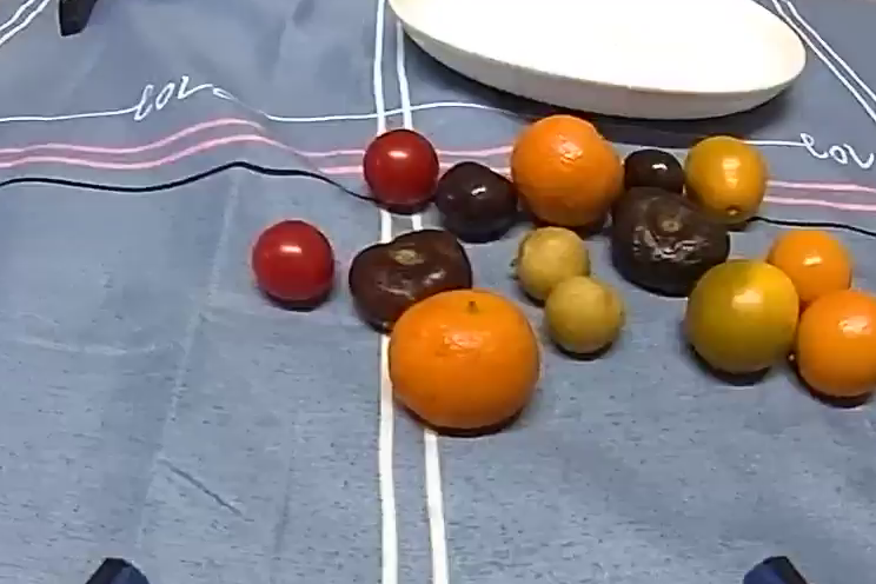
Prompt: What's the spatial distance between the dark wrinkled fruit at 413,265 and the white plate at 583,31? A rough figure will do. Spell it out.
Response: twenty-eight centimetres

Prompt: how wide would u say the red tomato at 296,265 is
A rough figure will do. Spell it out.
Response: three centimetres

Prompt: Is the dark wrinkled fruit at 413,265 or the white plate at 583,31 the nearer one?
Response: the dark wrinkled fruit

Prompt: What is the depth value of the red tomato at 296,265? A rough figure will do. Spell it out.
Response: twenty-four centimetres

